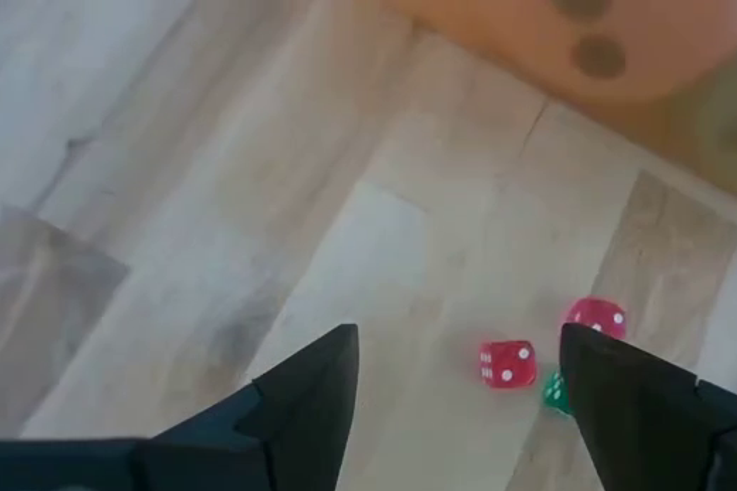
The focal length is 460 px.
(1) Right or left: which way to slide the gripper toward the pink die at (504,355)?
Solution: right
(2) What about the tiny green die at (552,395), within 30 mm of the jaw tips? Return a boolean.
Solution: False
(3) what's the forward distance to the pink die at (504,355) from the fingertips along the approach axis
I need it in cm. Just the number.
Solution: 2.3
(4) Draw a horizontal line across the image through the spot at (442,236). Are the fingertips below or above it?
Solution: Below
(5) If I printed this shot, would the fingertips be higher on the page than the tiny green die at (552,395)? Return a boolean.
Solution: True
